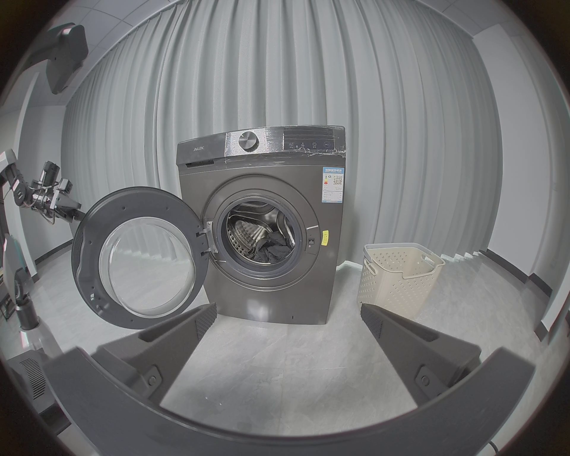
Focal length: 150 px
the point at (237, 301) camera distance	26.0 in
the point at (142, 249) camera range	49.8 in
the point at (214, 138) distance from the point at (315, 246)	20.0 in
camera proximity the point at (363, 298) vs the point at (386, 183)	the point at (363, 298)
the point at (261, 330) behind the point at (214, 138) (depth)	8.5 in
